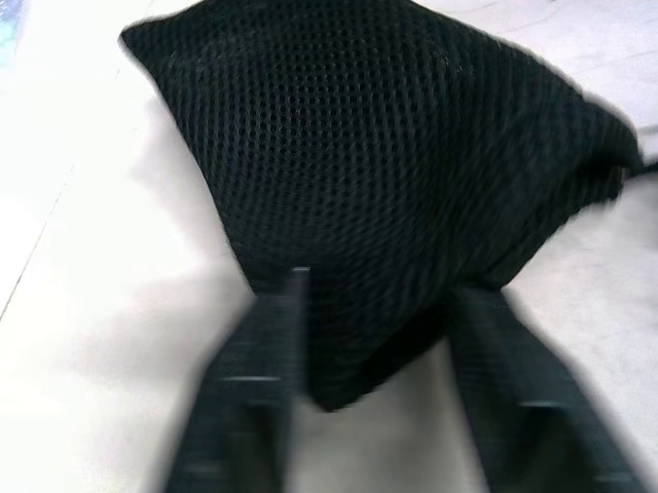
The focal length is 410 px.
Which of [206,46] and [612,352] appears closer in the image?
[612,352]

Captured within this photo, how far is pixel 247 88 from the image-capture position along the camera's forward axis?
0.439 ft

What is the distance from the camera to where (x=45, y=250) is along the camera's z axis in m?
0.166

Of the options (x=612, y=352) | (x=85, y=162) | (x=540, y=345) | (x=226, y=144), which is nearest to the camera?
(x=540, y=345)

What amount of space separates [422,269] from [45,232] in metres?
0.163

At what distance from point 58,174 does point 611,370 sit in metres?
0.220

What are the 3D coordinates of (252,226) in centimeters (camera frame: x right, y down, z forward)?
(-2.4, -0.6, 12.2)

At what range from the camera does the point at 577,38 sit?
127mm

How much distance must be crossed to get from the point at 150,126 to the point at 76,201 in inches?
1.79

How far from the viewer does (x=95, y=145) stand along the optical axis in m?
0.184

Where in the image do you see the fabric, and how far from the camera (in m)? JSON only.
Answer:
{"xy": [386, 293], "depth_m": 0.091}

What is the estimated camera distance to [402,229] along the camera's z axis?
0.099 metres

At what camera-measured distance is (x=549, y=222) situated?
0.319ft

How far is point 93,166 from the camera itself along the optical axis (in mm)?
178

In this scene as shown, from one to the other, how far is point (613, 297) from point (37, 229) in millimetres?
210

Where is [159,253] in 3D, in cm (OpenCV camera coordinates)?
(-5.9, 0.3, 13.9)

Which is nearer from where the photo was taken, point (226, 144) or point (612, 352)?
point (612, 352)

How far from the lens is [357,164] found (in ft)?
0.364
